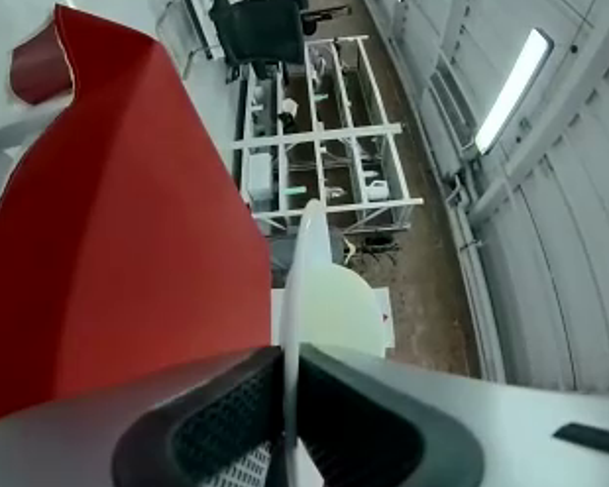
[request] Is the camera more than 9.7 meters away from the point at (354, 89)? Write 1 for yes and 0 for no.
[reply] 0
[request] Please tell me the depth of the point at (419, 246) as seen from the camera. [meters]
[reply] 3.31 meters
[request] How far does the point at (354, 89) sit from the point at (468, 248), in meters?
[reply] 2.81 meters
[request] So how far is the point at (460, 303) from the point at (492, 2), in meters?
[reply] 3.13 meters
[request] What is the distance between the camera and the point at (460, 303), in meters?
[reply] 3.10 meters
[request] What is the distance between the camera and the point at (407, 277), in meters?
[reply] 3.19 meters
[request] how far away is the point at (492, 2) from the camera in this shot
[meters]
[reply] 2.11 meters
